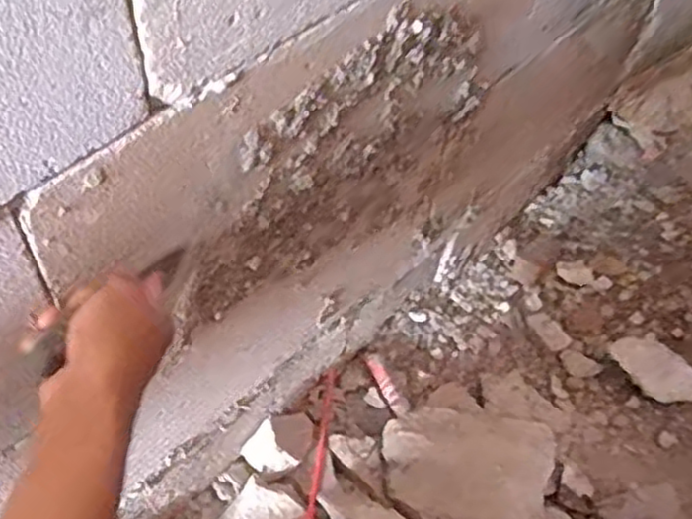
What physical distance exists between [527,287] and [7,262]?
2.806ft

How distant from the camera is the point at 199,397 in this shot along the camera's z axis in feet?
2.279

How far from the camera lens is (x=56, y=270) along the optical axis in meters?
0.448

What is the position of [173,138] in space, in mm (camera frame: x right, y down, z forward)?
(-117, -82, 472)

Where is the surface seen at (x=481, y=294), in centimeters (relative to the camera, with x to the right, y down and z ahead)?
(19.9, 5.4, 110.2)

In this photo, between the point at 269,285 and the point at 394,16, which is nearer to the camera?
the point at 394,16

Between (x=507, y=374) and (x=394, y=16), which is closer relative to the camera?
(x=394, y=16)

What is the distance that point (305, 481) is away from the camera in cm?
82.7

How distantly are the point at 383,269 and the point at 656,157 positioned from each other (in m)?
0.640

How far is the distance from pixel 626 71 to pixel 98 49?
989mm

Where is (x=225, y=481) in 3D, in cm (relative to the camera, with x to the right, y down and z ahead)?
(-14.7, 27.0, 83.8)

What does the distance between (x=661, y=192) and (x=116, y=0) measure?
3.530 feet

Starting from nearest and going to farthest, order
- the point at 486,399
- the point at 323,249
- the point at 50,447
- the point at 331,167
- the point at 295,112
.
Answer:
the point at 50,447 → the point at 295,112 → the point at 331,167 → the point at 323,249 → the point at 486,399

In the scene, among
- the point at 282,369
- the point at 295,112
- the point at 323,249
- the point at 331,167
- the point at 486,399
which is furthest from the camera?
the point at 486,399

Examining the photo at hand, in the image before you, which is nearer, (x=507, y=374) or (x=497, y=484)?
(x=497, y=484)

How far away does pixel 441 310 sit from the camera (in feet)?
3.535

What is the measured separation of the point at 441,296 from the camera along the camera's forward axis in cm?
109.1

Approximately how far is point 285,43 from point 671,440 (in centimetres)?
76.3

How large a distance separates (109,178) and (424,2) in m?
0.330

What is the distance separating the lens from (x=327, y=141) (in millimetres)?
621

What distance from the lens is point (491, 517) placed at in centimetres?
81.9

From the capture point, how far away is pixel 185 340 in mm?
607

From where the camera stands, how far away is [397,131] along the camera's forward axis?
2.336 feet
